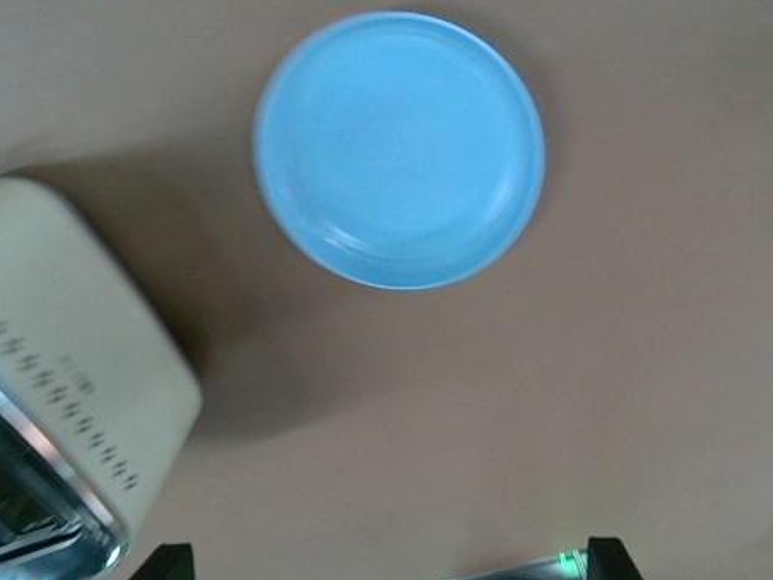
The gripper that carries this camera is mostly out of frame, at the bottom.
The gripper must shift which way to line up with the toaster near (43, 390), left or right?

Should be left.

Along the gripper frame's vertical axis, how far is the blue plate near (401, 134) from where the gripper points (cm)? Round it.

It's 15 centimetres up in the gripper's frame.

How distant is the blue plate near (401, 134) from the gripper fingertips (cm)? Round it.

I'd put it at 36 centimetres.

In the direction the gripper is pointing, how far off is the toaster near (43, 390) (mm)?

The toaster near (43, 390): 236 millimetres.

